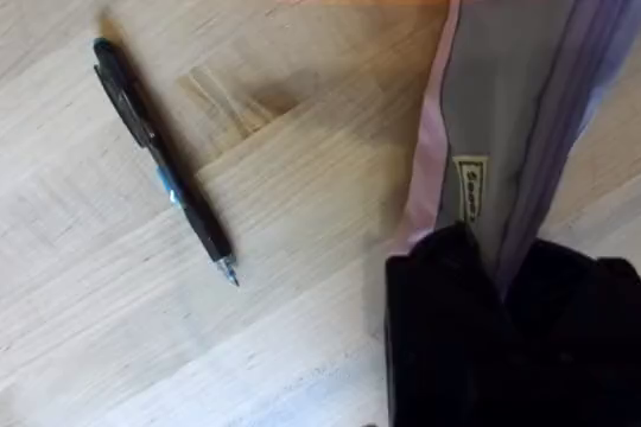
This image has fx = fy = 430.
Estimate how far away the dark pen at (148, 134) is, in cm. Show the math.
True span ≈ 14.6 cm
Edges: (96, 41), (233, 283)
Span in the image = √((233 - 96)² + (283 - 41)²) = 278 px
Depth = focal length × true span / span in the image = 430 × 14.6 / 278 = 22.6 cm
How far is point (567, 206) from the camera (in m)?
0.255
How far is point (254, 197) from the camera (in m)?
0.248
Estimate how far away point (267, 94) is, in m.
0.239
